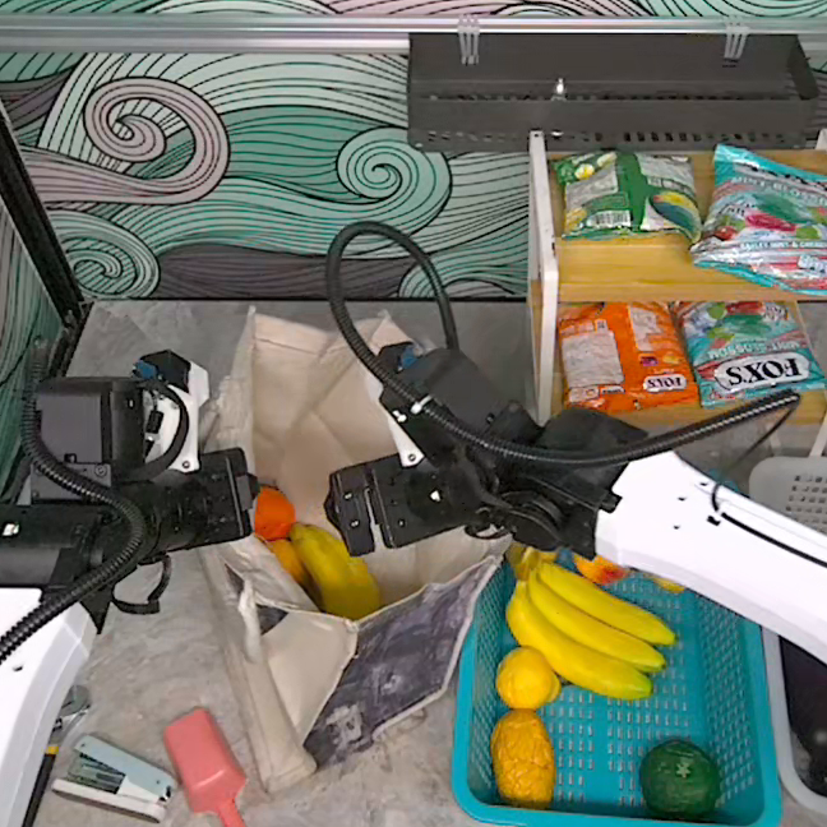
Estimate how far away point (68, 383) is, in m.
0.566
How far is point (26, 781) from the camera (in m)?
0.461
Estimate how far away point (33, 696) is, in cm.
46.7
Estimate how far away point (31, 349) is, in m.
1.174
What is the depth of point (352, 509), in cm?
68.8
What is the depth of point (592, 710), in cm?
88.6
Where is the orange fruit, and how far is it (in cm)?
(273, 521), 96.2 cm
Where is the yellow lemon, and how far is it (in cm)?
(526, 680), 86.0 cm
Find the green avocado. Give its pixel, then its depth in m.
(679, 781), 0.791 m
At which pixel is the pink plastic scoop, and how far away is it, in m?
(212, 768), 0.830 m
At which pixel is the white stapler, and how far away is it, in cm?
(118, 781), 81.9 cm
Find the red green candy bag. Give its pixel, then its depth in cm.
(771, 223), 78.1 cm
